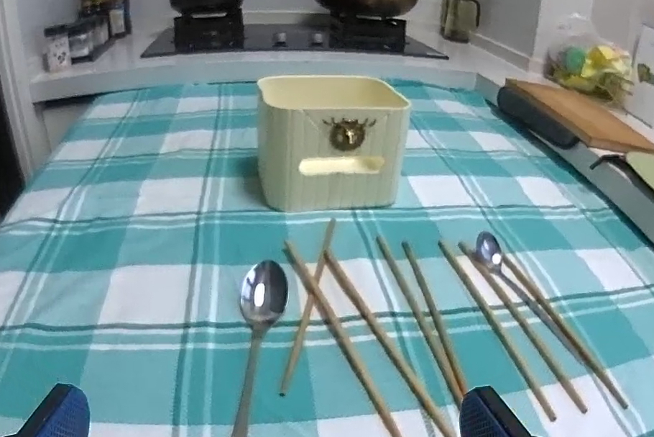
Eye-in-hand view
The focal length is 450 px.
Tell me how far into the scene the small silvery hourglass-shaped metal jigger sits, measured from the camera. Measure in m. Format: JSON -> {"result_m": null}
Point to the tabletop, then give the depth in m. Format: JSON -> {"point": [103, 247], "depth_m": 0.448}
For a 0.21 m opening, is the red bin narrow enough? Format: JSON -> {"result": null}
